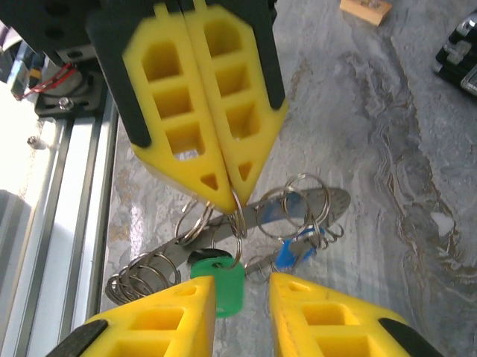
In the end effector's own frame, reaching the small wooden block takes a move of 6.4 inches to the right, 4.3 inches up and 14.4 inches forward.
